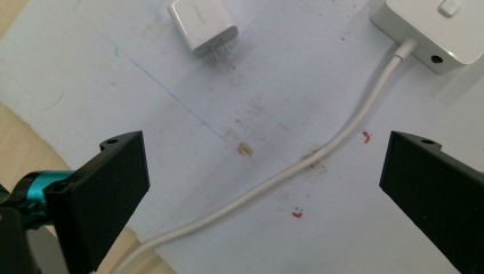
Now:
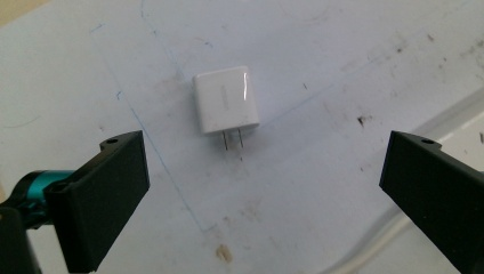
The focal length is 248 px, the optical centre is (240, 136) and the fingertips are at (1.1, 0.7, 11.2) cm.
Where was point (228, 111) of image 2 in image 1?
[205, 24]
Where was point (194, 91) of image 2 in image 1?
[175, 23]
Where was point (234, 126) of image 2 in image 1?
[215, 35]
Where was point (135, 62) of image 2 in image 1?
[119, 19]
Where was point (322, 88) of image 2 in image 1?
out of view
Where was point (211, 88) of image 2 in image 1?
[186, 10]
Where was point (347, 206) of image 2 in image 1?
[339, 75]
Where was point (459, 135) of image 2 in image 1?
out of view
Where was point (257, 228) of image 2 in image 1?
[266, 120]
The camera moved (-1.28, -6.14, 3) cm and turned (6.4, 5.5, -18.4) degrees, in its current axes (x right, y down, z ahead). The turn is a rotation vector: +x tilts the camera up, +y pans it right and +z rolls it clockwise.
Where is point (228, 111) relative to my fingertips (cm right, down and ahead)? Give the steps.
Match in image 1: (205, 24)
Lens distortion: small
Without the rotation = (205, 24) rotated by (-6.4, -5.5, 18.4) degrees = (215, 46)
Shift in y = 46 − 111 = -65 px
Pixels from centre = 46 − 136 = -90 px
Depth = (focal length × move down − pixels from centre × move ahead) ÷ shift = (248 × (-6.14) − (-90) × 3) ÷ (-65) = (-1522.72 − (-270)) ÷ (-65) = -1252.72 ÷ (-65) = 19.3 cm
Right of the camera = (x − centre x) × depth ÷ focal length = (228 − 240) × 19.3 ÷ 248 = -0.9 cm
Down from the camera = (y − centre y) × depth ÷ focal length = (111 − 136) × 19.3 ÷ 248 = -1.9 cm
From the fingertips = (right, down, depth) − fingertips = (-0.9, -1.9, 19.3) − (1.1, 0.7, 11.2) = (-2.0, -2.6, 8.1) cm
Between the fingers? no
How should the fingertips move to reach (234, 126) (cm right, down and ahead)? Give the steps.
Match in image 1: (215, 35)
Lens distortion: small
Without the rotation = (215, 35) rotated by (-6.4, -5.5, 18.4) degrees = (221, 59)
Shift in y = 59 − 126 = -67 px
Pixels from centre = 59 − 136 = -77 px
Depth = (focal length × move down − pixels from centre × move ahead) ÷ shift = (248 × (-6.14) − (-77) × 3) ÷ (-67) = (-1522.72 − (-231)) ÷ (-67) = -1291.72 ÷ (-67) = 19.3 cm
Right of the camera = (x − centre x) × depth ÷ focal length = (234 − 240) × 19.3 ÷ 248 = -0.5 cm
Down from the camera = (y − centre y) × depth ÷ focal length = (126 − 136) × 19.3 ÷ 248 = -0.8 cm
From the fingertips = (right, down, depth) − fingertips = (-0.5, -0.8, 19.3) − (1.1, 0.7, 11.2) = (-1.6, -1.5, 8.1) cm
Between the fingers? no
